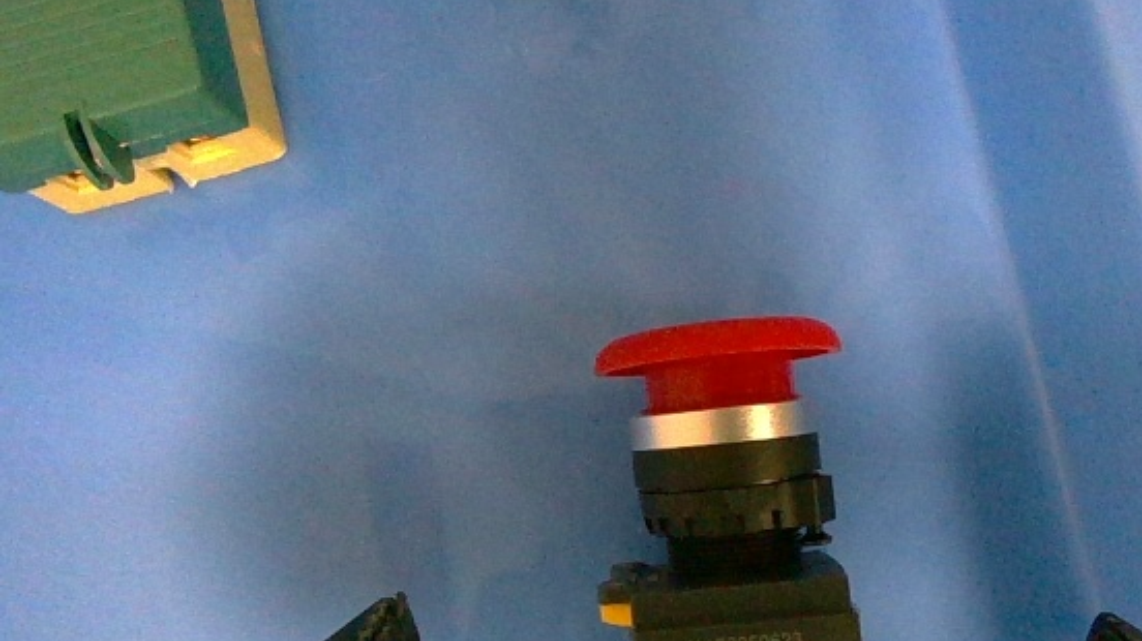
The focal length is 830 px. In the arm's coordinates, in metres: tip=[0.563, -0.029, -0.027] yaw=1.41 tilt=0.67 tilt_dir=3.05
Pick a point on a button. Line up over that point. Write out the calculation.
Button: pixel (735, 608)
Going straight down, the gripper lands at: (729, 600)
Offset right in the picture ~ 0.001 m
Offset up in the picture ~ -0.001 m
Picture right, in the arm's axes = (cos(yaw), sin(yaw)) = (cos(1.41), sin(1.41)) = (0.160, 0.987)
Picture up, in the arm's axes = (-sin(yaw), cos(yaw)) = (-0.987, 0.160)
Move = offset right * picture right + offset up * picture up = 0.001 * (0.160, 0.987) + (-0.001) * (-0.987, 0.160) = (0.001, 0.001) m
Target = tip + move = (0.563, -0.029) + (0.001, 0.001) = (0.564, -0.028) m
Distance to move = sqrt(0.001**2 + 0.001**2) = 0.001 m
Lined up before the move (within 0.02 m)? 0.001 < 0.02, so yes
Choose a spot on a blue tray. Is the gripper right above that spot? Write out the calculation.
Blue tray: pixel (1035, 234)
Going straight down, the gripper lands at: (729, 600)
Offset right in the picture ~ 0.052 m
Offset up in the picture ~ 0.061 m
Picture right, in the arm's axes = (cos(yaw), sin(yaw)) = (cos(1.41), sin(1.41)) = (0.160, 0.987)
Picture up, in the arm's axes = (-sin(yaw), cos(yaw)) = (-0.987, 0.160)
Move = offset right * picture right + offset up * picture up = 0.052 * (0.160, 0.987) + 0.061 * (-0.987, 0.160) = (-0.052, 0.061) m
Target = tip + move = (0.563, -0.029) + (-0.052, 0.061) = (0.511, 0.032) m
Distance to move = sqrt((-0.052)**2 + 0.061**2) = 0.080 m
Lined up (within 0.02 m)? 0.080 >= 0.02, so no
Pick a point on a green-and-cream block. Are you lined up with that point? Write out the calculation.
Green-and-cream block: pixel (125, 48)
Going straight down, the gripper lands at: (729, 600)
Offset right in the picture ~ -0.093 m
Offset up in the picture ~ 0.080 m
Picture right, in the arm's axes = (cos(yaw), sin(yaw)) = (cos(1.41), sin(1.41)) = (0.160, 0.987)
Picture up, in the arm's axes = (-sin(yaw), cos(yaw)) = (-0.987, 0.160)
Move = offset right * picture right + offset up * picture up = -0.093 * (0.160, 0.987) + 0.080 * (-0.987, 0.160) = (-0.094, -0.079) m
Target = tip + move = (0.563, -0.029) + (-0.094, -0.079) = (0.469, -0.108) m
Distance to move = sqrt((-0.094)**2 + (-0.079)**2) = 0.123 m
Lined up (within 0.02 m)? 0.123 >= 0.02, so no
